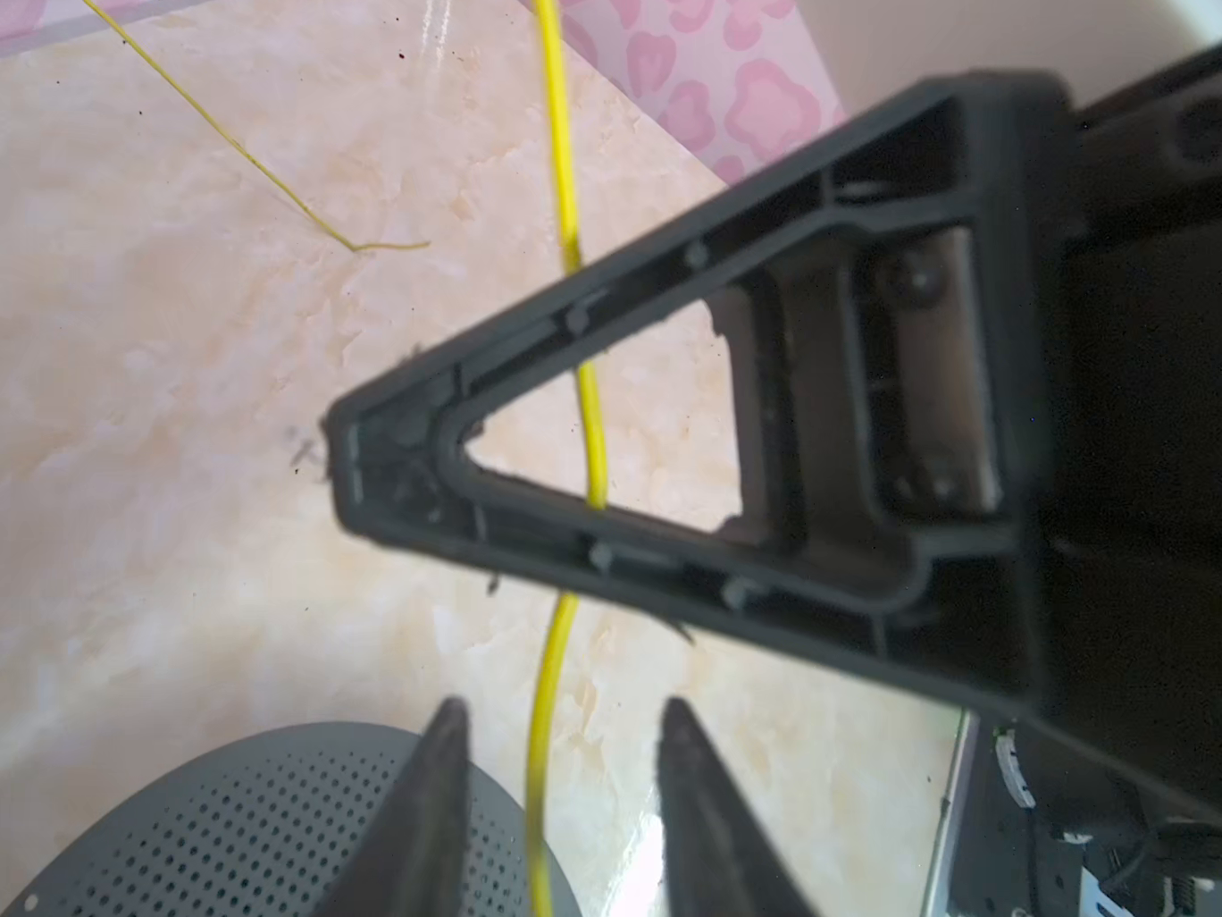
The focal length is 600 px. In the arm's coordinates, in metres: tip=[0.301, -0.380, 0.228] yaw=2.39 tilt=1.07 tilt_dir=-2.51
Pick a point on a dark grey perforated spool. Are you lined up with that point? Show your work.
Dark grey perforated spool: at (228, 845)
Going straight down, the gripper lands at: (393, 781)
Offset right in the image: about -0.057 m
Offset up in the image: about -0.019 m
Image right, in the arm's axes = (cos(yaw), sin(yaw)) = (cos(2.39), sin(2.39)) = (-0.731, 0.683)
Image up, in the arm's axes = (-sin(yaw), cos(yaw)) = (-0.683, -0.731)
Move = offset right * image right + offset up * image up = -0.057 * (-0.731, 0.683) + (-0.019) * (-0.683, -0.731) = (0.055, -0.025) m
New position = tip + move = (0.301, -0.380) + (0.055, -0.025) = (0.356, -0.405) m
Length of the move = sqrt(0.055^2 + (-0.025)^2) = 0.060 m
Lined up (within 0.02 m)? 0.060 >= 0.02, so no
